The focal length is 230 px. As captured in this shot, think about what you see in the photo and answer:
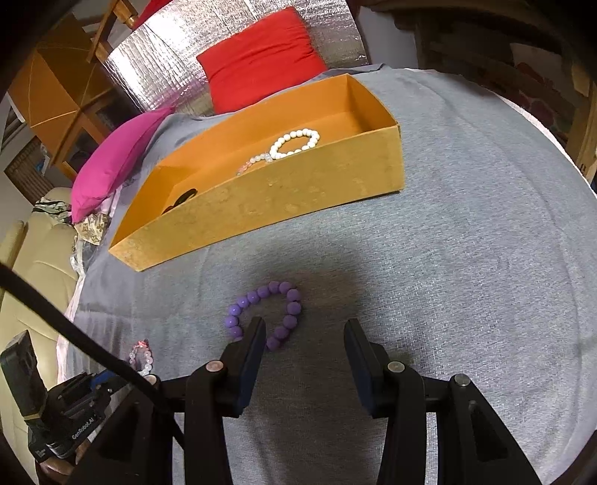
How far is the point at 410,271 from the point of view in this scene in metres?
0.14

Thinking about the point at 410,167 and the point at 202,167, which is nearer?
the point at 410,167

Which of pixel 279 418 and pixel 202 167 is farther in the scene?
pixel 202 167

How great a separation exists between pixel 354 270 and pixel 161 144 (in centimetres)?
64.2

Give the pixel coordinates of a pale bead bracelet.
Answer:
(253, 162)

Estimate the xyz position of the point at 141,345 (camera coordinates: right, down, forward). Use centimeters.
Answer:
(-18.8, 9.6, 20.7)

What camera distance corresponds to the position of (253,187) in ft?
0.56

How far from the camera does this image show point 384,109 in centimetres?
14.7

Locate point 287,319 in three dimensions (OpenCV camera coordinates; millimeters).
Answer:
(-10, 38, 151)

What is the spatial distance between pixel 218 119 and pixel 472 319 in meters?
0.70

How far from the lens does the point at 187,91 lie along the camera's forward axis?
0.68m

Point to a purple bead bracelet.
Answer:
[267,315]

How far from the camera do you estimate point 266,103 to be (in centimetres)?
26.8

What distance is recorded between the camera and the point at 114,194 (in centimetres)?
53.0

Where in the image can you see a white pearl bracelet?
[294, 144]

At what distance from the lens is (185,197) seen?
0.29 meters

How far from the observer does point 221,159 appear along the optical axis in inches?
13.41

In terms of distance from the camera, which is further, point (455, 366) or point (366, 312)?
point (366, 312)

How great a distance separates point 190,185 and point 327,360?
0.35m

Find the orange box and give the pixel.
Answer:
[298, 202]

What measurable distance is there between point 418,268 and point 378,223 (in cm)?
5.0
